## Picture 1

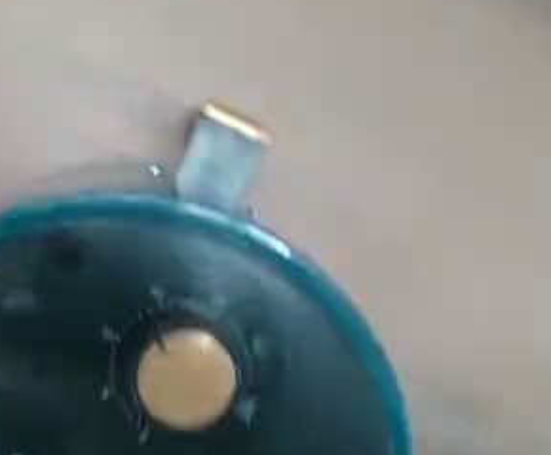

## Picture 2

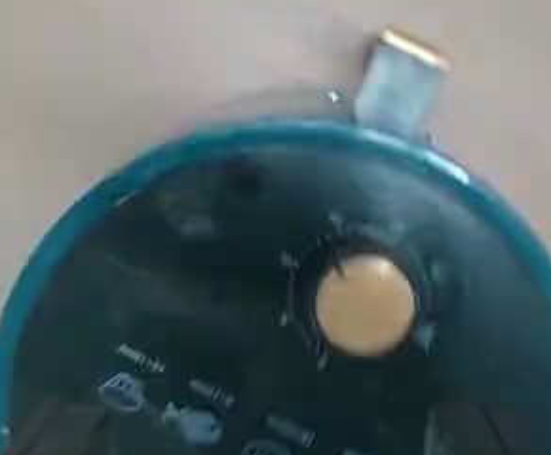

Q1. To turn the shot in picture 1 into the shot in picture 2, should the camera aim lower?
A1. yes

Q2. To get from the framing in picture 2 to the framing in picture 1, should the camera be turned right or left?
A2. right

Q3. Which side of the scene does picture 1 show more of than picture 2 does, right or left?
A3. right

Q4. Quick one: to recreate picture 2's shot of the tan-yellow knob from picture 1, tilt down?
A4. yes

